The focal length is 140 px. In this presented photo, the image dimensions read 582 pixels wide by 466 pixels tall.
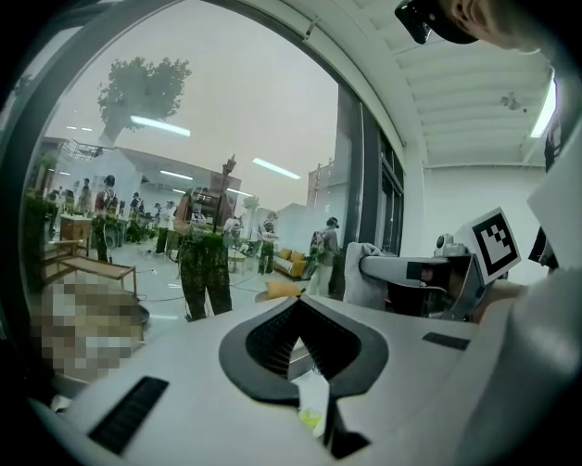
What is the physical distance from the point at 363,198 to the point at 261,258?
0.777 meters

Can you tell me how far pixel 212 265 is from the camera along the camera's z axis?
0.562 metres

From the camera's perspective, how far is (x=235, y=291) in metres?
0.626

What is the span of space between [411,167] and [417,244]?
95.9 cm

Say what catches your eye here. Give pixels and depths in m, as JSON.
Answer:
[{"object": "cloth", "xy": [357, 287], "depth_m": 0.164}]

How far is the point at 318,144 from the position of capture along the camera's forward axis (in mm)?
886

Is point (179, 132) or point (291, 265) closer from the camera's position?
point (179, 132)

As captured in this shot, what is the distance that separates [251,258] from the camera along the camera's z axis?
2.202 feet

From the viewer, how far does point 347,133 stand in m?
1.034

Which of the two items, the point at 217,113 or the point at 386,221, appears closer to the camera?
the point at 217,113

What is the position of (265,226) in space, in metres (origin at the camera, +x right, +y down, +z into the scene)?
(-0.132, -0.036, 0.714)

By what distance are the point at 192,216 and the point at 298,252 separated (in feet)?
1.917

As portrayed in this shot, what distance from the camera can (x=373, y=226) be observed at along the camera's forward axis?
0.811 meters

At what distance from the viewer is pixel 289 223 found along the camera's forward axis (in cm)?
80.2

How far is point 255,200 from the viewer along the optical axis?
2.253ft

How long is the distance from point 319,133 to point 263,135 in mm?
460

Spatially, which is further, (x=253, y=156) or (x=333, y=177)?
(x=333, y=177)

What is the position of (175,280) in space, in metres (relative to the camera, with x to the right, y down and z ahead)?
(-0.480, 0.201, 0.475)
